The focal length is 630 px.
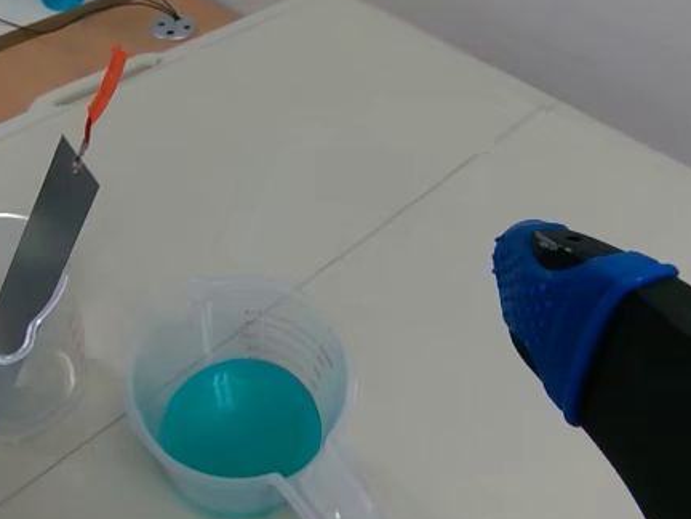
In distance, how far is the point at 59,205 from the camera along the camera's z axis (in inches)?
11.06

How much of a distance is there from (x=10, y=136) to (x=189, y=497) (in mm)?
312

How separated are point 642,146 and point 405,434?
323mm

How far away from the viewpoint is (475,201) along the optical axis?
46.5 cm

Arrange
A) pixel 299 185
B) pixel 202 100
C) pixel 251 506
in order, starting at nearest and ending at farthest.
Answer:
pixel 251 506
pixel 299 185
pixel 202 100

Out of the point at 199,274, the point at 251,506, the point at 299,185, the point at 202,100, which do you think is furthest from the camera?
the point at 202,100

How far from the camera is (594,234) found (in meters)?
0.453

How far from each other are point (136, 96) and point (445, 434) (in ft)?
1.161

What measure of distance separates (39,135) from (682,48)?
1.866 ft

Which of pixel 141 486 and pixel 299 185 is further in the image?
pixel 299 185

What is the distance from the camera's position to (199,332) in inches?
12.16

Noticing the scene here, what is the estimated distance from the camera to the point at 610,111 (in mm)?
668

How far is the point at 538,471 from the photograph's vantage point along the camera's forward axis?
0.344 meters

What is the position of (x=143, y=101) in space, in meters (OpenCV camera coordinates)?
(-0.166, -0.129, 0.497)

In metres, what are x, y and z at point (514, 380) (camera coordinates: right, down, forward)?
(0.098, 0.070, 0.377)

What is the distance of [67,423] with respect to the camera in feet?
1.084

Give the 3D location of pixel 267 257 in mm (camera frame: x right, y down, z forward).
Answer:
(-52, -2, 415)

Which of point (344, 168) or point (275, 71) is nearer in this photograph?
point (344, 168)

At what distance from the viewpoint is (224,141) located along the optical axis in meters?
0.478

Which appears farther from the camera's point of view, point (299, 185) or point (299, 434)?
point (299, 185)

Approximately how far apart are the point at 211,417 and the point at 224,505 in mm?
43

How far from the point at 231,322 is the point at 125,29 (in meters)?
0.800

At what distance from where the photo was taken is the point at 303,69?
0.544 meters
